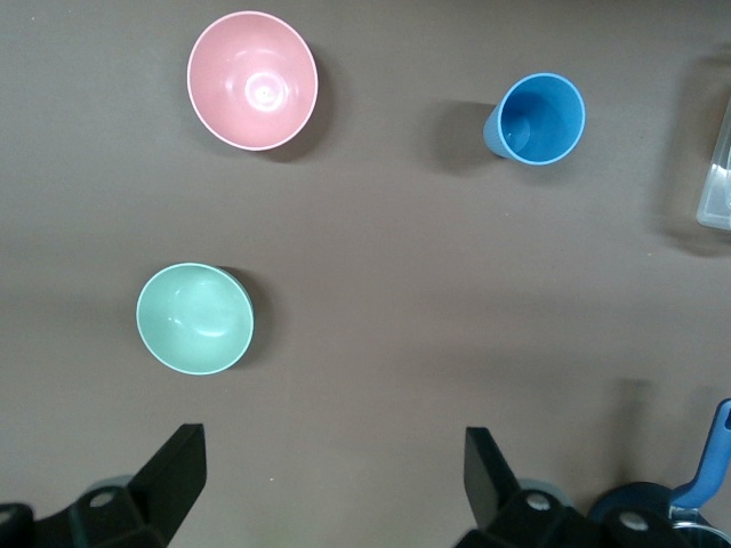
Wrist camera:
breadth of the green bowl seen at x=194, y=308 (centimeters) = 13.1
camera-to-blue cup seen at x=533, y=128 distance (centimeters) = 50.3
distance between the green bowl seen at x=194, y=308 and the pink bowl seen at x=252, y=71 (centimeters) = 29.2
